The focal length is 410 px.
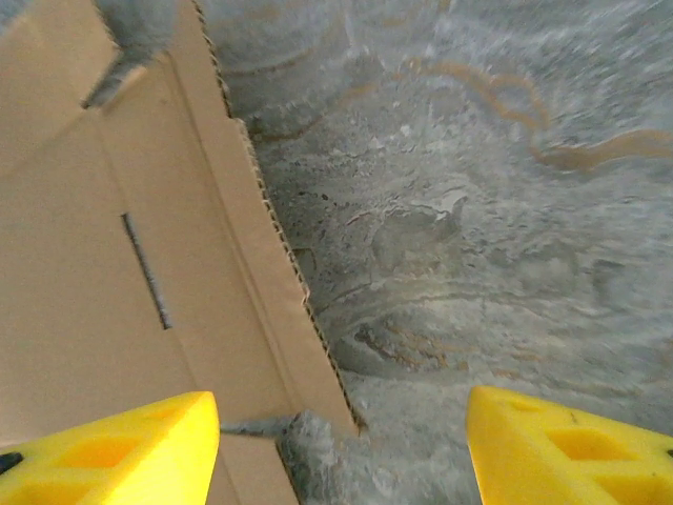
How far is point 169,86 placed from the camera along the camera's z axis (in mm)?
168

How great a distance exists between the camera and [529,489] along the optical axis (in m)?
0.066

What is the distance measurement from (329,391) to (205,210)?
90mm

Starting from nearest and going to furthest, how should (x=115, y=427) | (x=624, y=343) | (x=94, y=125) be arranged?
(x=115, y=427)
(x=624, y=343)
(x=94, y=125)

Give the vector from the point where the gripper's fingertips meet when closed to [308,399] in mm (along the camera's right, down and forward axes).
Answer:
(-13, 25, 76)

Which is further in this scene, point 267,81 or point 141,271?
point 141,271

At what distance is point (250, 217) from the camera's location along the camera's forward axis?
0.530 feet

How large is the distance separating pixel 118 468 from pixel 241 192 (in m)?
0.116

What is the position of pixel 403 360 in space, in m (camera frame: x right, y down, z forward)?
(0.023, 0.039, 0.148)

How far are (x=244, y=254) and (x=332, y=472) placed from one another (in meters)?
0.099

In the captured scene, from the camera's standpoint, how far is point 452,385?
0.464ft

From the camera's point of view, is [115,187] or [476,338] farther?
[115,187]

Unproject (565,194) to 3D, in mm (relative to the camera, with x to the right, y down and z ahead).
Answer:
(65, -17, 116)

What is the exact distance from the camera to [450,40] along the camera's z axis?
4.75 inches

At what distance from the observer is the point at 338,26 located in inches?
5.27

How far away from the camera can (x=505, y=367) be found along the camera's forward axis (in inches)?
5.21

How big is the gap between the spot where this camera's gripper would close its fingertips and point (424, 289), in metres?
0.059

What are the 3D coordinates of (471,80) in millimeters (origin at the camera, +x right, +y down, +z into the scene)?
(39, -51, 120)

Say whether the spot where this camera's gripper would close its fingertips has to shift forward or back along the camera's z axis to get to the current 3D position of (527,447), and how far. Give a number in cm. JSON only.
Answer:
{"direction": "back", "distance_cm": 2.7}

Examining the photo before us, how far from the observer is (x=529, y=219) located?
4.77 inches

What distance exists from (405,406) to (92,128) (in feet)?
0.613

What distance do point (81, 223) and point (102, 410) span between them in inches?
4.30

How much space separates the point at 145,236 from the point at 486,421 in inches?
6.58

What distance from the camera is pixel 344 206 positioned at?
0.146 meters

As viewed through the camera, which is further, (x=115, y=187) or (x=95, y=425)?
(x=115, y=187)

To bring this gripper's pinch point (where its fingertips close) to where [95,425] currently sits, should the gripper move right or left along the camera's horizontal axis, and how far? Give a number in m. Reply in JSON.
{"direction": "left", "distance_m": 0.045}

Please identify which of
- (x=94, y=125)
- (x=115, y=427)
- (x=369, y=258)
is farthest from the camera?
(x=94, y=125)
